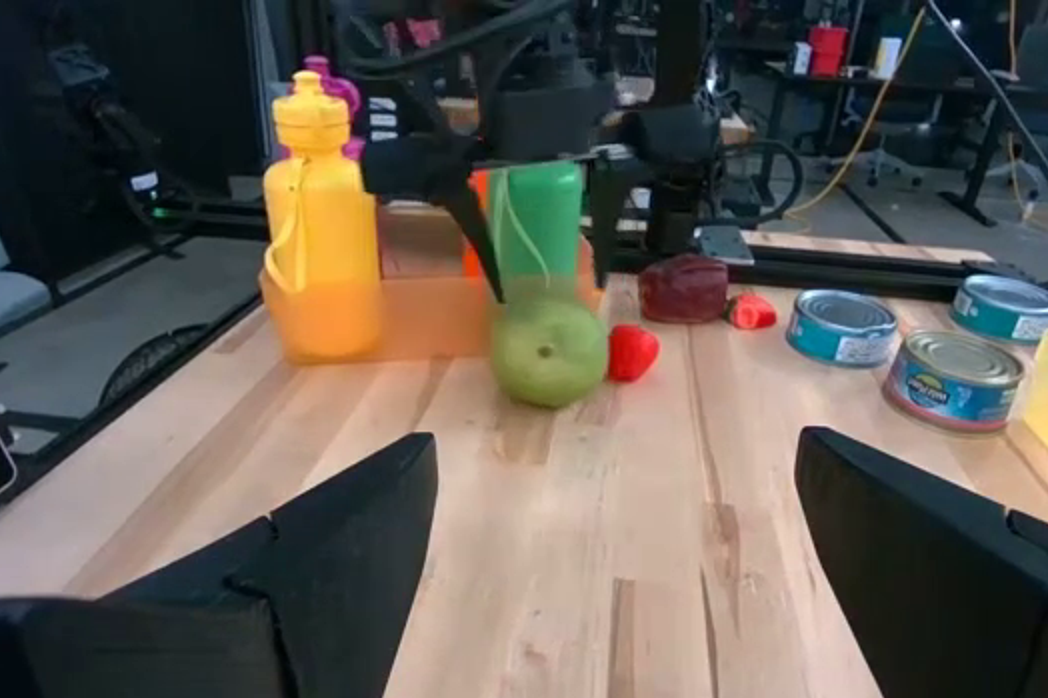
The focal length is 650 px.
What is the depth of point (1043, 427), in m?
0.442
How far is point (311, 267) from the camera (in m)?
0.438
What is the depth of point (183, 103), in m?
2.998
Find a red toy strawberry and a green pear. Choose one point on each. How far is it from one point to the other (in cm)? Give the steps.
Red toy strawberry: pixel (635, 343), depth ≈ 48.0 cm
Green pear: pixel (549, 343), depth ≈ 41.4 cm
Difference across the image ≈ 6.1 cm
Depth difference = 48.0 - 41.4 = 6.6 cm
Distance = √(difference across the image² + depth difference²) = √(6.1² + 6.6²) = 9.0 cm
